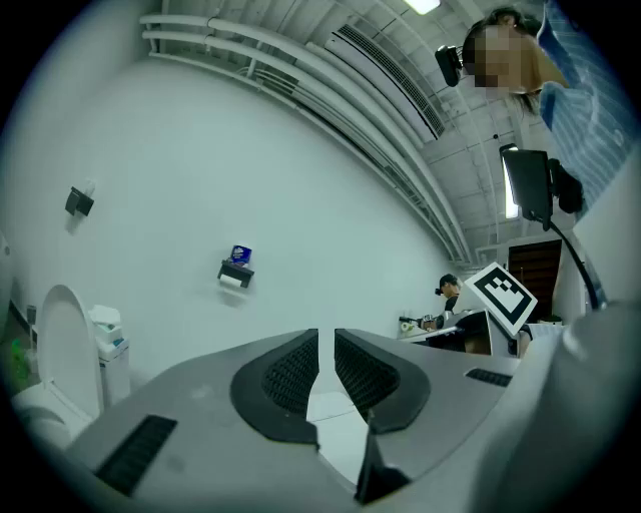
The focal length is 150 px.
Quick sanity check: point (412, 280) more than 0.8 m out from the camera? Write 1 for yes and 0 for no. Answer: 1
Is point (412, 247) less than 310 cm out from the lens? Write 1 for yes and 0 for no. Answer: 1
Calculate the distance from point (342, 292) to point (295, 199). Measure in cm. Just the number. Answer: 76.0
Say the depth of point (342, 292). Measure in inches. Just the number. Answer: 44.7
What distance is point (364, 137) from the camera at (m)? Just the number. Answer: 1.277
